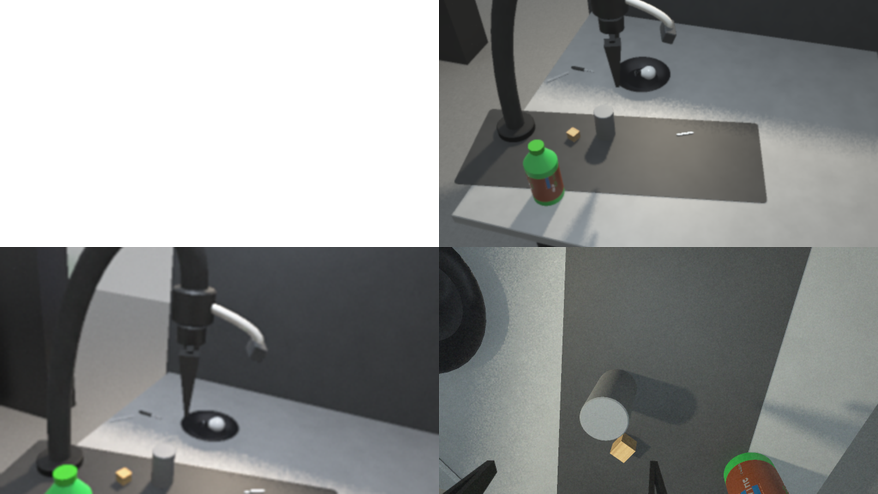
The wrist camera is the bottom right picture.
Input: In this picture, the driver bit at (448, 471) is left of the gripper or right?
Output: Hmm, left.
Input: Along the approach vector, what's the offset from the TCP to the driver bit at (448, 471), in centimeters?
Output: It's 19.0 cm.
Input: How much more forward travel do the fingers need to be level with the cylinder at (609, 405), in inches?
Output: I'd say 4.5 in.
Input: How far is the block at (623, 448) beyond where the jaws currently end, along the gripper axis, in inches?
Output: 6.7 in ahead.
